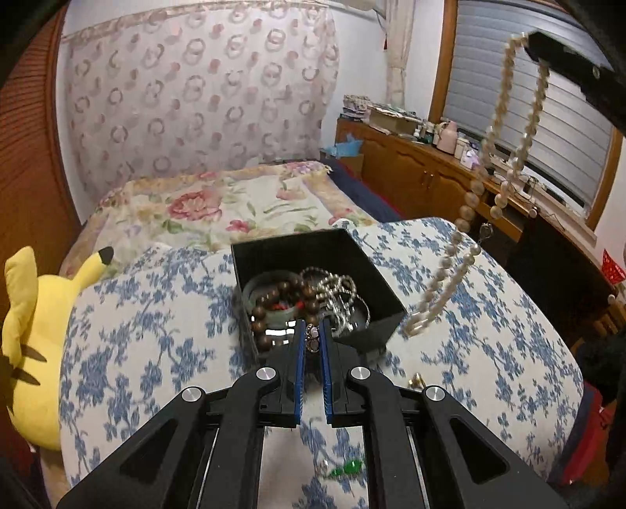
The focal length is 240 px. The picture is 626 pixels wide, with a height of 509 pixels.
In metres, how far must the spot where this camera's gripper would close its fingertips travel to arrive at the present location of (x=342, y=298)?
0.128

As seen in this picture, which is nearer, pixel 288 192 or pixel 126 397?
pixel 126 397

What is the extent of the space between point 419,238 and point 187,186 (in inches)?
44.91

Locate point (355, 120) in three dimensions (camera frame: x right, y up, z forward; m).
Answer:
(0.384, 1.300, 1.846)

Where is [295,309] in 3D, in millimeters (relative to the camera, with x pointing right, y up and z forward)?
(-17, -41, 225)

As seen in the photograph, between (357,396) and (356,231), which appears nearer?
(357,396)

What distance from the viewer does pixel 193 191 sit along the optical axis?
3.418ft

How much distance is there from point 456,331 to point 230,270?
286 millimetres

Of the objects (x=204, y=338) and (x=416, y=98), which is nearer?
(x=204, y=338)

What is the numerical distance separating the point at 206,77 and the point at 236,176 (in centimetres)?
102.1

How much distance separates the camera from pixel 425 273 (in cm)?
31.7

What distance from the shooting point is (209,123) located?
1.530m

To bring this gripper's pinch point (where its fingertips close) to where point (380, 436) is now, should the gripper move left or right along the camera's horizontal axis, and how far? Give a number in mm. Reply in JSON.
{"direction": "right", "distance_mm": 18}

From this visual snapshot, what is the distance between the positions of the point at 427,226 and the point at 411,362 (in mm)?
290

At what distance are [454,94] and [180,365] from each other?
2.208 m

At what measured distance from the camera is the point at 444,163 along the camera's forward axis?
1.209 meters

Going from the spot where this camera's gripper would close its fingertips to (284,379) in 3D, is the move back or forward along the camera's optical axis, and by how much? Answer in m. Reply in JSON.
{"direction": "back", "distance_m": 0.052}

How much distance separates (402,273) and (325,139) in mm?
2135

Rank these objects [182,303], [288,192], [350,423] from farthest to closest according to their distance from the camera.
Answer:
1. [288,192]
2. [182,303]
3. [350,423]

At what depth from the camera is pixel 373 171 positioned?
1.769m

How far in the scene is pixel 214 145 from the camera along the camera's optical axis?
167.1 cm

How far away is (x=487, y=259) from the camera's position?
1.209 feet

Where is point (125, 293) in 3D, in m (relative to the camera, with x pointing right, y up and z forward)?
(-0.234, -0.034, 0.232)

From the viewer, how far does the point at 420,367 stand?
211 millimetres

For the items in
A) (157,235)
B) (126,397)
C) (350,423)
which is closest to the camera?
(350,423)

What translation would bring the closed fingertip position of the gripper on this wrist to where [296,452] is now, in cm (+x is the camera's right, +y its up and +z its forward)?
(-1.2, -11.0, 1.6)

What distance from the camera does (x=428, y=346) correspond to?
0.754ft
